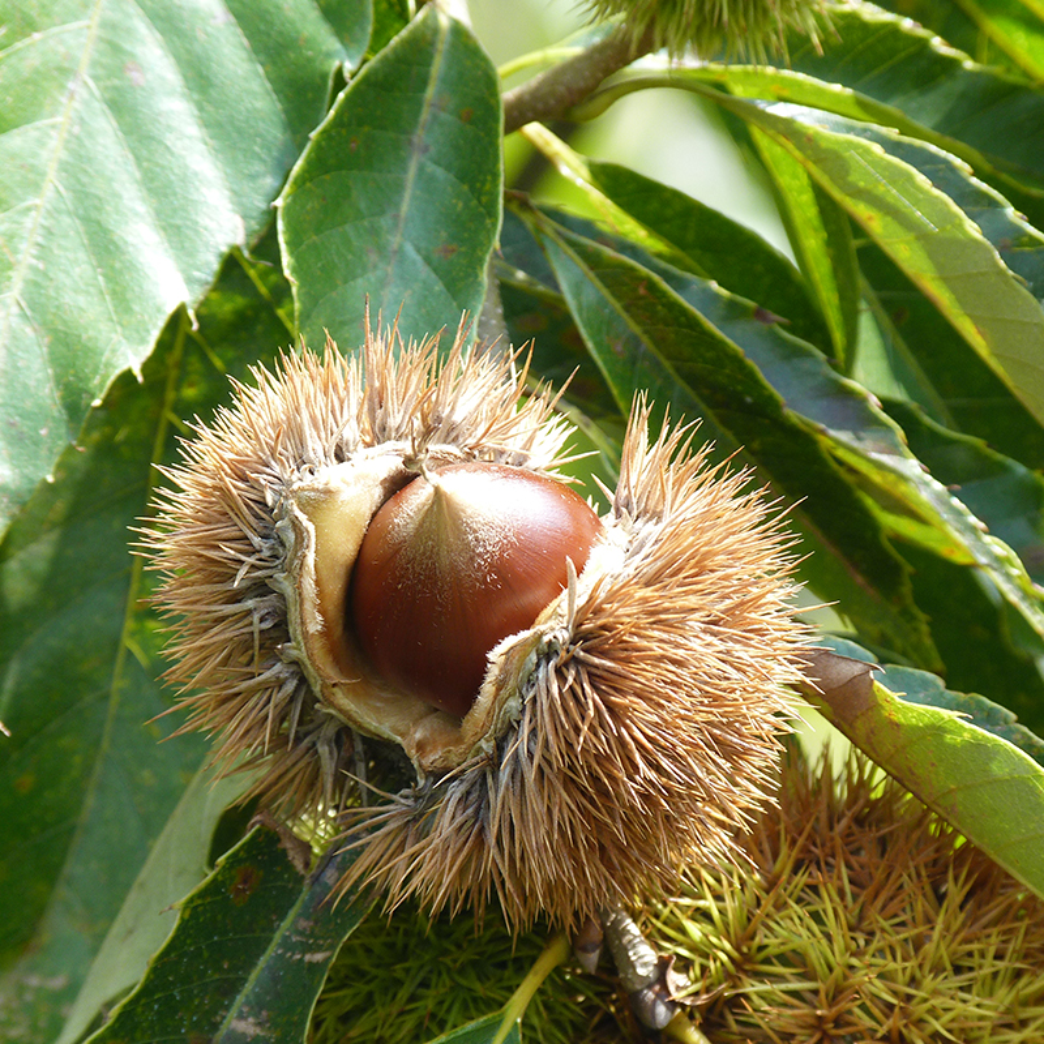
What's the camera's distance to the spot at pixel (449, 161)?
Around 20.3cm.

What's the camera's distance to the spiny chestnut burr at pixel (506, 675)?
Around 16.4cm.

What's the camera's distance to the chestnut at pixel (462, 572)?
Around 16.6cm.

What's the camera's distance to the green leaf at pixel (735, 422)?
Around 21.0cm.

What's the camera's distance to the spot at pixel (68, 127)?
Around 18.7cm.

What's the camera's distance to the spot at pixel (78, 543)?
Around 22.9cm.

